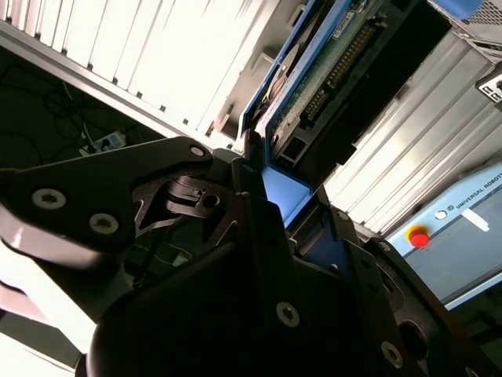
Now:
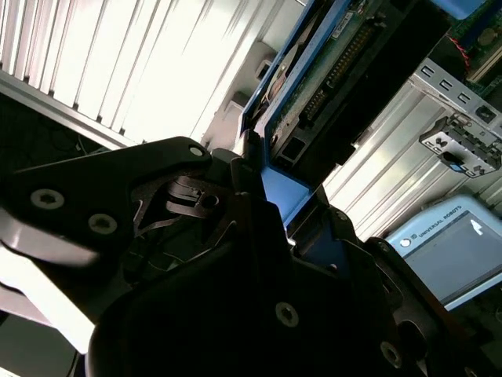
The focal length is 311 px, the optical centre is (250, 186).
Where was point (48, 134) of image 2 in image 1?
[52, 122]
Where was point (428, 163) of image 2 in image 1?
[468, 128]
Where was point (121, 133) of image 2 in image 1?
[139, 97]
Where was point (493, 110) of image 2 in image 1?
out of view
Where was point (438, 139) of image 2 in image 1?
[499, 82]
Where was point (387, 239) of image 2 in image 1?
[420, 211]
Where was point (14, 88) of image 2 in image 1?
[23, 45]
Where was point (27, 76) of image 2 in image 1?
[38, 33]
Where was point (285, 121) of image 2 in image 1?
moved
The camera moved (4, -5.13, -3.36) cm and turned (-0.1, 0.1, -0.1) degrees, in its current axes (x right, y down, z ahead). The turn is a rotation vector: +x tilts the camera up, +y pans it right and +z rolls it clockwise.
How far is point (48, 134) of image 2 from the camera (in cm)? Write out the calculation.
Match in image 1: (52, 122)
Lens distortion: small
Corrected for the turn = (52, 122) rotated by (0.1, -0.1, 0.1) degrees = (51, 121)
Disparity in y = 121 - 134 = -13 px
Pixels from centre = 121 - 186 = -65 px
Depth = (focal length × move down - pixels from centre × move ahead) / disparity = (311 × (-5.13) - (-65) × (-3.36)) / (-13) = (-1595.43 - 218.4) / (-13) = -1813.83 / (-13) = 139.5 cm
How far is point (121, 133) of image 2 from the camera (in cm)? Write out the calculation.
Match in image 1: (139, 97)
Lens distortion: small
Corrected for the turn = (139, 97) rotated by (0.1, -0.1, 0.1) degrees = (138, 96)
Disparity in y = 96 - 133 = -37 px
Pixels from centre = 96 - 186 = -90 px
Depth = (focal length × move down - pixels from centre × move ahead) / disparity = (311 × (-5.13) - (-90) × (-3.36)) / (-37) = (-1595.43 - 302.4) / (-37) = -1897.83 / (-37) = 51.3 cm
